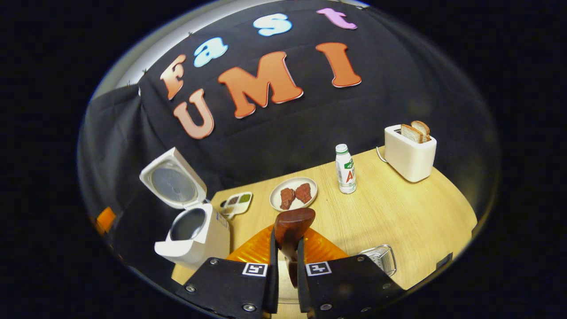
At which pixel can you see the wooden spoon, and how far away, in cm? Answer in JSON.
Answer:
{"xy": [293, 223], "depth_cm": 9.3}

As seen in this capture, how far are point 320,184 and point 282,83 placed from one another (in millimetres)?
560

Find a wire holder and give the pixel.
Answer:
(380, 258)

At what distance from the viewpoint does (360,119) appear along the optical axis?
2.149 feet

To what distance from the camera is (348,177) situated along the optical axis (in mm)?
439

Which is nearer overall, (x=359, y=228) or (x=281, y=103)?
(x=359, y=228)

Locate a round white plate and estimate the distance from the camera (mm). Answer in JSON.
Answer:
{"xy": [293, 194], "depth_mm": 577}

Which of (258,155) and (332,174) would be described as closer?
(332,174)

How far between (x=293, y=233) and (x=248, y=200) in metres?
0.607

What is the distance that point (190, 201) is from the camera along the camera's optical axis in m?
0.456

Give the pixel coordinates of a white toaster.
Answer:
[409,155]

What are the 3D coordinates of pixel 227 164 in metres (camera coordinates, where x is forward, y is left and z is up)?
(0.879, 0.371, -0.012)

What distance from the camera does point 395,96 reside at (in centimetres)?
53.7

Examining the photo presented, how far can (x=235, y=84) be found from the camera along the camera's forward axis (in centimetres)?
59.1

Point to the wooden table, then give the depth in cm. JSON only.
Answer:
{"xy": [398, 217], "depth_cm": 28.2}

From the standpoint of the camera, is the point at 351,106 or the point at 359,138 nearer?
the point at 351,106

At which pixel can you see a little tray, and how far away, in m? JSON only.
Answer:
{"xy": [237, 203], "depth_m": 0.674}

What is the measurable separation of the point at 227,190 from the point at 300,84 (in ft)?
2.749

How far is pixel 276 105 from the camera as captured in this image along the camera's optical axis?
25.77 inches

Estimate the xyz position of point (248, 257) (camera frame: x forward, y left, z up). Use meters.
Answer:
(0.077, 0.026, -0.076)

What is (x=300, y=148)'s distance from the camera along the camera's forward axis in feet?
2.546

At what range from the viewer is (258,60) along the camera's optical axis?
51.6 cm

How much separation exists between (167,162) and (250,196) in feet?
1.480
